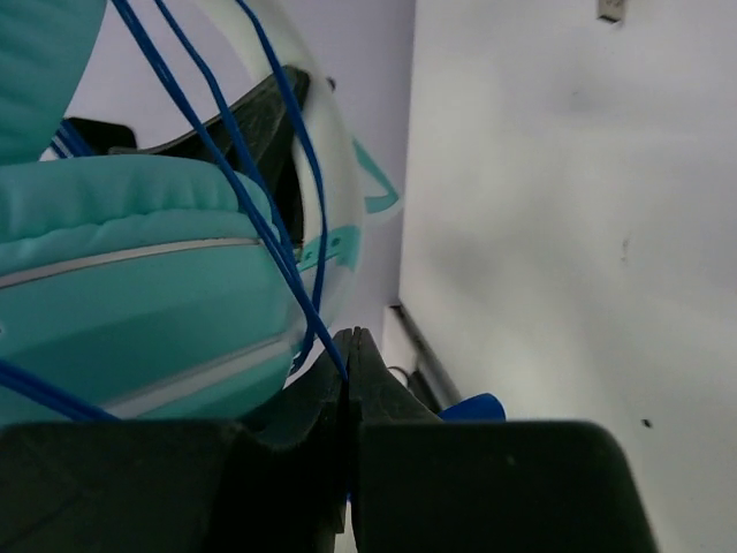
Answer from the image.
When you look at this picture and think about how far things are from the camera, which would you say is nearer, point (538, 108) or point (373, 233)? Point (538, 108).
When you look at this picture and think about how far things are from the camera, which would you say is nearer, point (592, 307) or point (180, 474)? Point (180, 474).
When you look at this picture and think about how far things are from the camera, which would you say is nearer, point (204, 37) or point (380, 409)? Point (380, 409).
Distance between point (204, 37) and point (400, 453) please 67.3 centimeters.
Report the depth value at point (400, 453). 3.2 centimeters.
